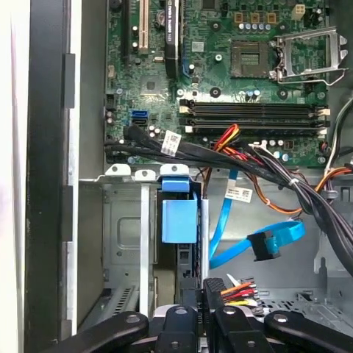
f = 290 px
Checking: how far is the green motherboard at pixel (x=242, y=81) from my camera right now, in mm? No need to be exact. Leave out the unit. 321
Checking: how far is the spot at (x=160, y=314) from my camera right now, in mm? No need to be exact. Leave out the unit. 113
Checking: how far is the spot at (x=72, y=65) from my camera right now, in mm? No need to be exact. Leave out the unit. 168
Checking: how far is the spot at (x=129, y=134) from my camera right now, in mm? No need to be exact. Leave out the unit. 275
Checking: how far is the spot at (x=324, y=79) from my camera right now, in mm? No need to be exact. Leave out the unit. 308
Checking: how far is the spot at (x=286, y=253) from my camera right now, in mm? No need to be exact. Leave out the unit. 331
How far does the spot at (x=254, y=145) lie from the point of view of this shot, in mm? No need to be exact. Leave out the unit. 297
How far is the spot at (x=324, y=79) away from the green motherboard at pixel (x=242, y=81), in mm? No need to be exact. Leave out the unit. 86
